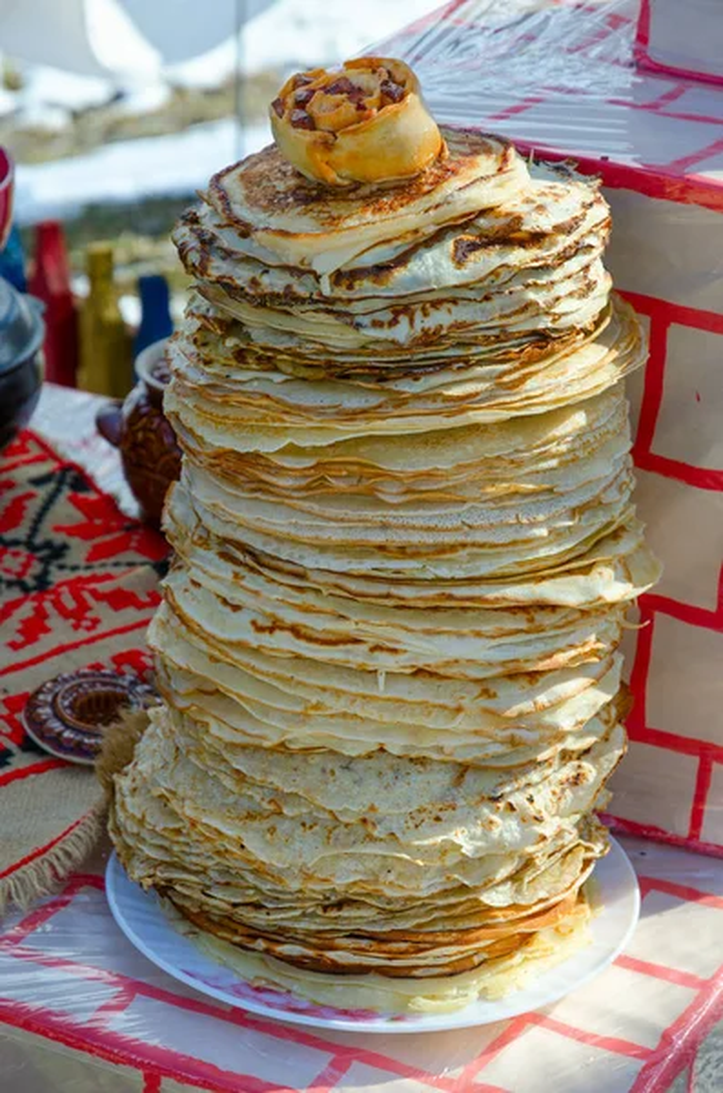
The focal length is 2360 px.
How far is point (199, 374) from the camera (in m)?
1.056
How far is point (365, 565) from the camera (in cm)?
103.1
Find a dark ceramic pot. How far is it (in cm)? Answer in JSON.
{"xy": [144, 434], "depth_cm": 149.7}
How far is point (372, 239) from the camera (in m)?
1.004
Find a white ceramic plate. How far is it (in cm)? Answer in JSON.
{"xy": [299, 1011], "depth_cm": 109.7}
